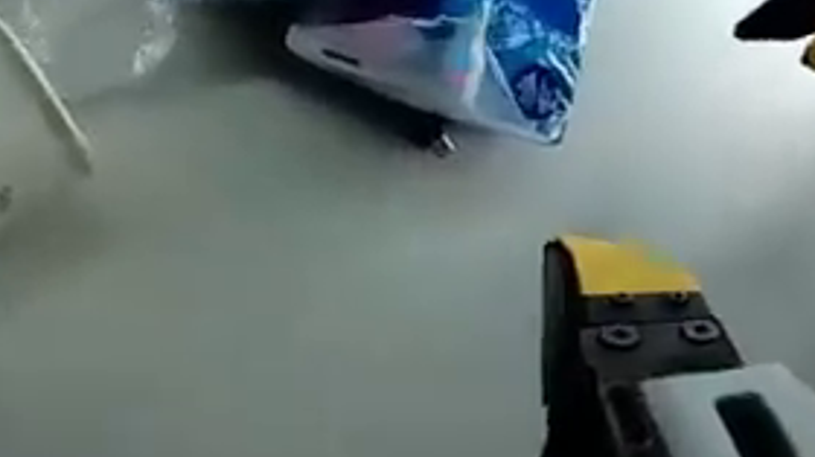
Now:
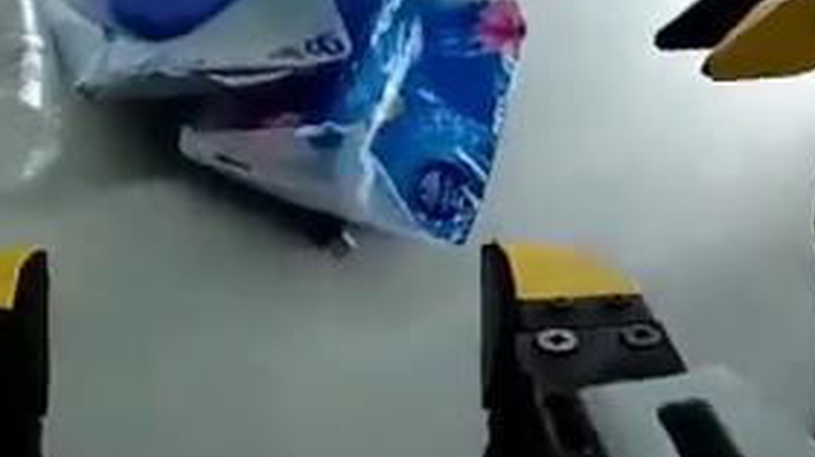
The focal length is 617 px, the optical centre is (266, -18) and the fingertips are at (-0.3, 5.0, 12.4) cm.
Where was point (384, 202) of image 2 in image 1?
[491, 96]
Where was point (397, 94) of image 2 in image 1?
[492, 2]
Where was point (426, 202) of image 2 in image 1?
[523, 102]
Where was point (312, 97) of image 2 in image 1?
[415, 0]
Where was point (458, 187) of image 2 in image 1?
[552, 90]
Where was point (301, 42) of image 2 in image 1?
out of view
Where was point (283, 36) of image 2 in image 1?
out of view
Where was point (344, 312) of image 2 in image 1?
[442, 211]
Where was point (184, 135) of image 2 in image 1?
[292, 32]
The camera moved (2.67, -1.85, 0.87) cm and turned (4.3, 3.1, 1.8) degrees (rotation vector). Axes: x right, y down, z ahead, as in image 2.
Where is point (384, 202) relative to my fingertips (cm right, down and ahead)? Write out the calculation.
In image 1: (491, 96)
Lens distortion: too large to triangulate
Estimated depth: about 17.3 cm
Right of the camera: about 3.5 cm
Down from the camera: about 6.6 cm
From the fingertips = (right, down, depth) - fingertips = (3.5, 6.6, 17.3) - (-0.3, 5.0, 12.4) = (3.8, 1.6, 4.9) cm
Is that point where the fingertips would close? no
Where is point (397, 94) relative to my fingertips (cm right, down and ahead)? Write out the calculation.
In image 1: (492, 2)
Lens distortion: too large to triangulate
Estimated depth: about 22.1 cm
Right of the camera = (x - centre x) * depth / focal length = (397 - 266) * 22.1 / 617 = 4.7 cm
Down from the camera = (y - centre y) * depth / focal length = (94 - (-18)) * 22.1 / 617 = 4.0 cm
From the fingertips = (right, down, depth) - fingertips = (4.7, 4.0, 22.1) - (-0.3, 5.0, 12.4) = (5.0, -1.0, 9.7) cm
Is that point where the fingertips would close? no
